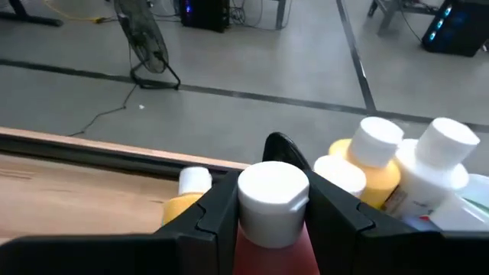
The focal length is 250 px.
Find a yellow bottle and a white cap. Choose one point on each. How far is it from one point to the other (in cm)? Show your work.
Yellow bottle: pixel (195, 178), depth ~ 20.6 cm
White cap: pixel (333, 168), depth ~ 16.2 cm
Offset in the image plane ~ 10.0 cm
Depth offset = 20.6 - 16.2 = 4.4 cm
Straight-line distance = sqrt(offset in the image plane**2 + depth offset**2) = sqrt(10.0**2 + 4.4**2) = 10.9 cm
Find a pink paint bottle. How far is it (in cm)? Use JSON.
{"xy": [273, 252], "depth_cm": 9.1}
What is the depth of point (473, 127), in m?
1.771
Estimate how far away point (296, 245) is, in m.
0.093
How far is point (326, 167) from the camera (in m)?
0.164
